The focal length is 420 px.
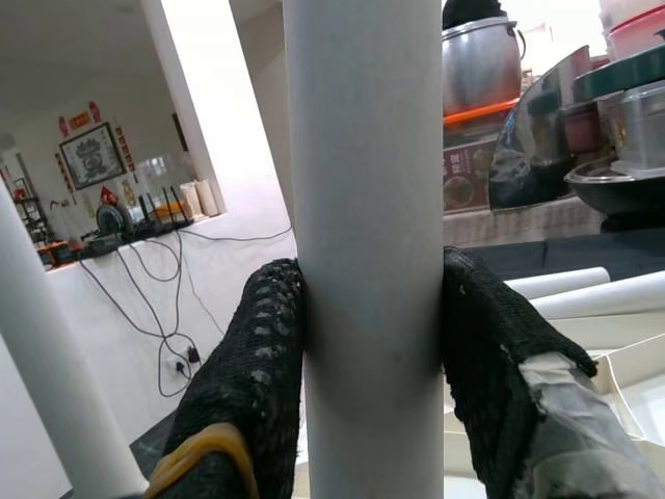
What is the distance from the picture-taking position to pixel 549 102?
997 millimetres

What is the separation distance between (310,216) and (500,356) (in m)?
0.04

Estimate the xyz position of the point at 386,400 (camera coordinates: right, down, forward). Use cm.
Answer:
(1.1, 3.1, 8.6)

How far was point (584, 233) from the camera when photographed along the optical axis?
0.98 metres

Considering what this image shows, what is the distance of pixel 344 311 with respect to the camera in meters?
0.08

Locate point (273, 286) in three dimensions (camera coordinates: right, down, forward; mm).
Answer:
(-12, 8, 82)

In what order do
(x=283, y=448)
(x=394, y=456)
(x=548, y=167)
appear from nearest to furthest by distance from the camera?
(x=283, y=448)
(x=394, y=456)
(x=548, y=167)

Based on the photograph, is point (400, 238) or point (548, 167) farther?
point (548, 167)

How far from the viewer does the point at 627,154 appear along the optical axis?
75.7 cm

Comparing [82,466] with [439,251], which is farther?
[82,466]

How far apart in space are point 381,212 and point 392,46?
2.9 cm

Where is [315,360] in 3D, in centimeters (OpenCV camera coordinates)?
(-0.4, 2.4, 9.1)

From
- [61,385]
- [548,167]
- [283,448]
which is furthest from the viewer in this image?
[548,167]

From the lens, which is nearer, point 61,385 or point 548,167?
point 61,385

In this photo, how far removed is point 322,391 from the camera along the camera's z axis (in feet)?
0.30

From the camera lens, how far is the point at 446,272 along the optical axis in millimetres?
88

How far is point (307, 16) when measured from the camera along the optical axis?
76 mm

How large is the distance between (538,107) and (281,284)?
1.10m

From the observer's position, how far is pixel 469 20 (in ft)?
3.53

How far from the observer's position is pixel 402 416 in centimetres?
8.7

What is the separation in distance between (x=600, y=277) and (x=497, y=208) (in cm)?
73.6

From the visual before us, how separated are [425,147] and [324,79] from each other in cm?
2.3
